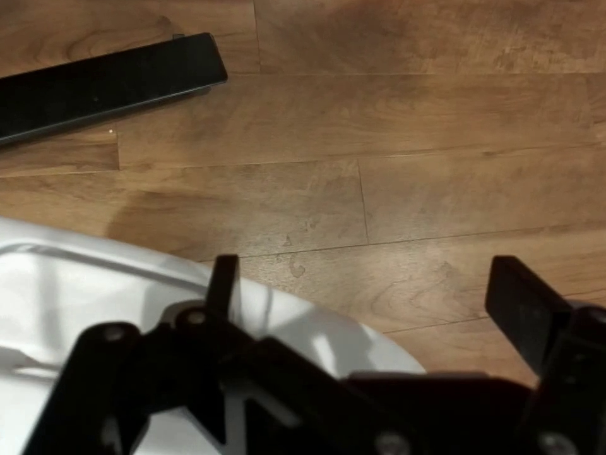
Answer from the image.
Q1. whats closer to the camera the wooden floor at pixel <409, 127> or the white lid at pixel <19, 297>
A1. white lid

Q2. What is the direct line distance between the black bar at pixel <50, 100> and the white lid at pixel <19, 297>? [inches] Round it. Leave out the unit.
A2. 22

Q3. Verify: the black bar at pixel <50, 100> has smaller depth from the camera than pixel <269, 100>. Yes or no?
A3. yes

